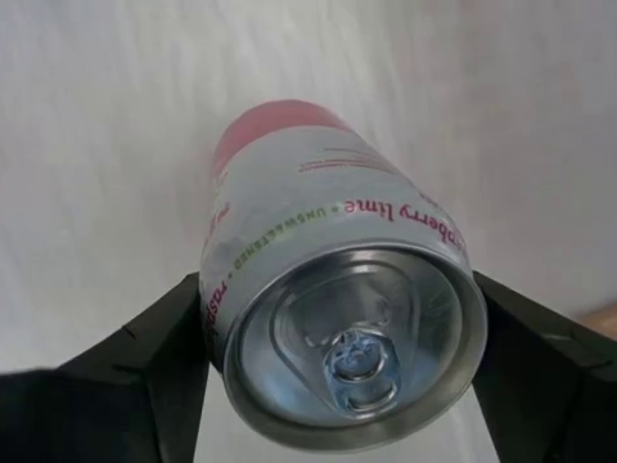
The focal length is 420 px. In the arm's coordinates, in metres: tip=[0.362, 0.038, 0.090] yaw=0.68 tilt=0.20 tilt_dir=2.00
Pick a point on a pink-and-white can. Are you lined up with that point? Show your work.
Pink-and-white can: at (341, 320)
Where the gripper would land: (333, 302)
Error right in the picture ~ -0.003 m
Error up in the picture ~ 0.005 m (measured parallel to the ground, though from here the point appears below the landing spot)
Picture right, in the arm's axes = (cos(yaw), sin(yaw)) = (cos(0.68), sin(0.68)) = (0.778, 0.629)
Picture up, in the arm's axes = (-sin(yaw), cos(yaw)) = (-0.629, 0.778)
Move = error right * picture right + error up * picture up = -0.003 * (0.778, 0.629) + 0.005 * (-0.629, 0.778) = (-0.005, 0.002) m
Goal = tip + move = (0.362, 0.038) + (-0.005, 0.002) = (0.357, 0.040) m
Distance to move = sqrt((-0.005)**2 + 0.002**2) = 0.005 m
Lined up (within 0.02 m)? 0.005 < 0.02, so yes
